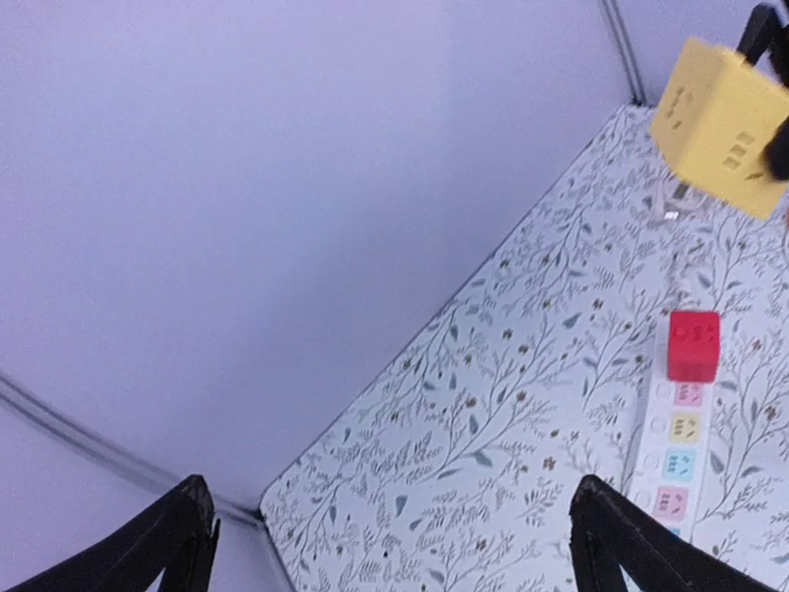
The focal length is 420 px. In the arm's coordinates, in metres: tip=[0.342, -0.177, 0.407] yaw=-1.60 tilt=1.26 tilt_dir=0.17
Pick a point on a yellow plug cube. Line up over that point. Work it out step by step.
Yellow plug cube: at (721, 110)
Going straight down, the gripper lands at: (587, 571)
Gap right in the picture ≈ 0.145 m
Gap up in the picture ≈ 0.108 m
Picture right, in the arm's axes = (cos(yaw), sin(yaw)) = (cos(-1.60), sin(-1.60)) = (-0.029, -1.000)
Picture up, in the arm's axes = (-sin(yaw), cos(yaw)) = (1.000, -0.029)
Move = gap right · picture right + gap up · picture up = 0.145 · (-0.029, -1.000) + 0.108 · (1.000, -0.029) = (0.104, -0.148) m
Target = tip + move = (0.342, -0.177) + (0.104, -0.148) = (0.446, -0.325) m
Length of the move = √(0.104² + (-0.148)²) = 0.181 m
Already lined up (within 0.02 m)? 0.181 ≥ 0.02, so no
